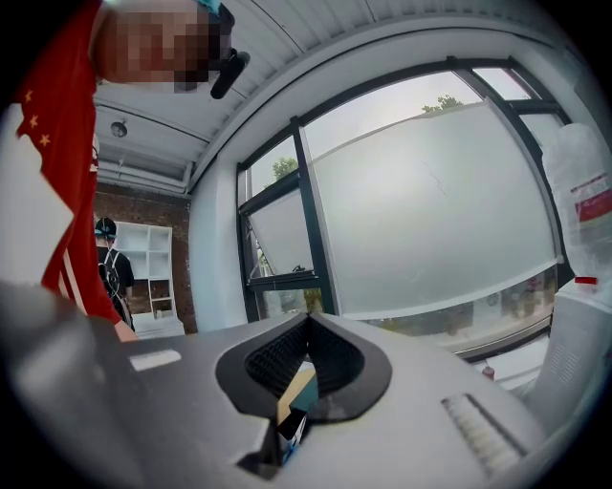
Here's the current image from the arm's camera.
Would you say pixel (305,110) sits under 0.6 m away from the camera? Reply YES or NO.
NO.
what is distance of pixel (295,256) to the camera
[m]
1.29 m, roughly.
For this image, determine the depth of pixel (245,298). [m]
Looks like 1.32 m.
Is pixel (219,242) farther from the camera than pixel (341,277), or is it the other way around?
Pixel (219,242), I'd say.
What's the distance to pixel (361,113) from the camera position? [m]
I'd estimate 0.87 m.
In this picture, how far from the camera is pixel (202,162)? [m]
Looks like 1.49 m.
